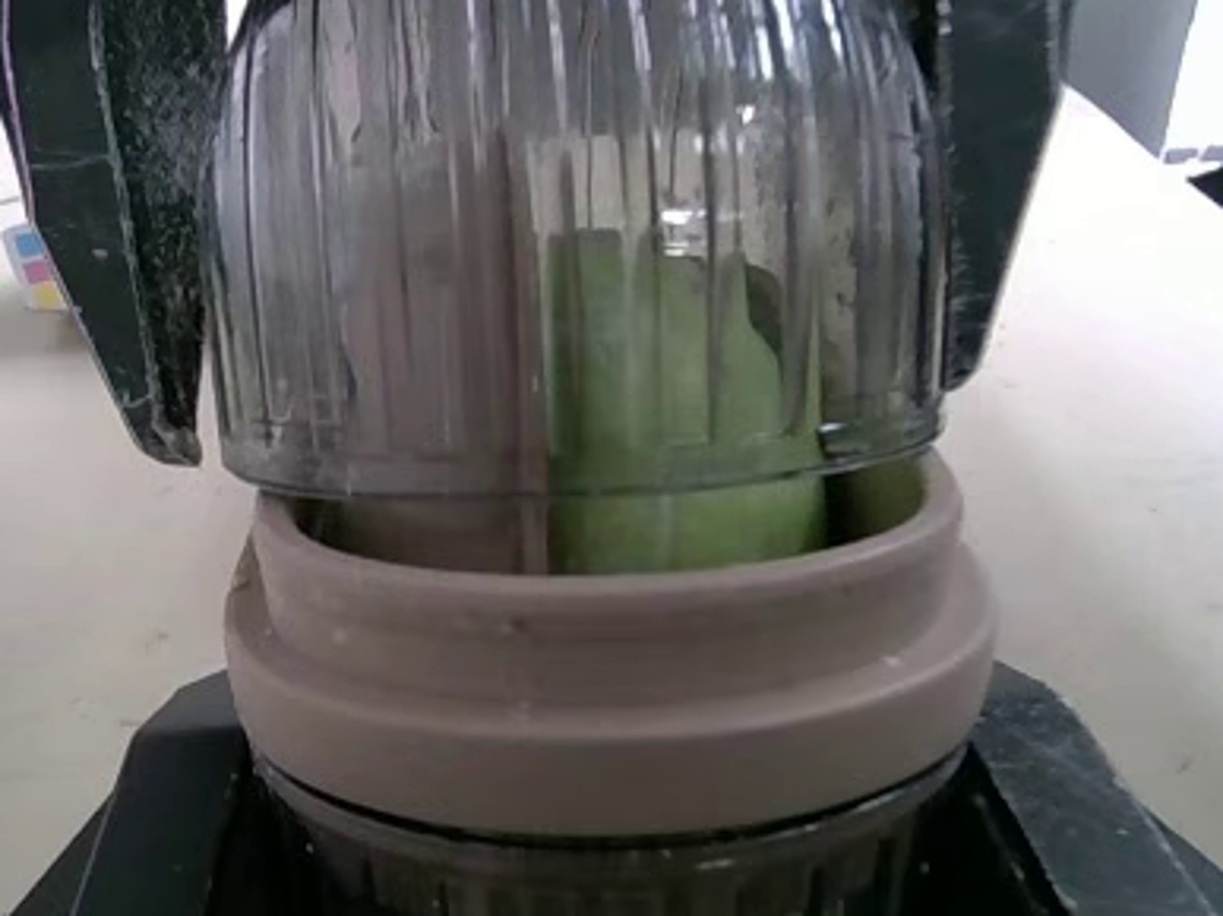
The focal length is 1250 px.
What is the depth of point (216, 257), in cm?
6.8
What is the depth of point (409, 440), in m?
0.06
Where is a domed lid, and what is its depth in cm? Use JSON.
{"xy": [633, 74], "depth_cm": 5.9}
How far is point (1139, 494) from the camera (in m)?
0.23
